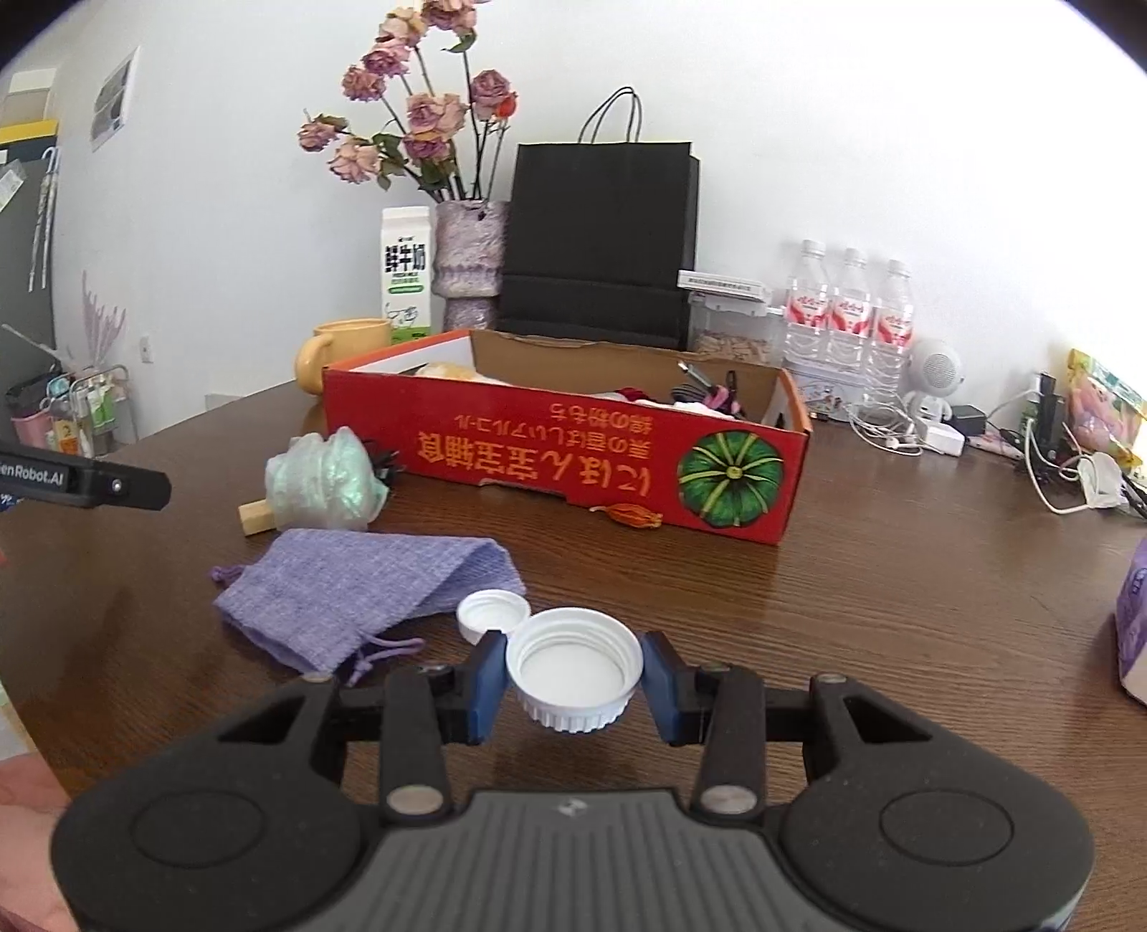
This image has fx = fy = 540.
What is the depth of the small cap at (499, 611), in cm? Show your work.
Actual size ~ 3.1 cm
Opposite edges: (458, 623), (528, 603)
Apparent size = sqrt((528 - 458)**2 + (623 - 603)**2) = 73 px
Depth = focal length * actual size / apparent size = 540 * 3.1 / 73 = 22.9 cm
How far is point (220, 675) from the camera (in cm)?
17.7
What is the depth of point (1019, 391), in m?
0.581
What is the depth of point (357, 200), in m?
0.823
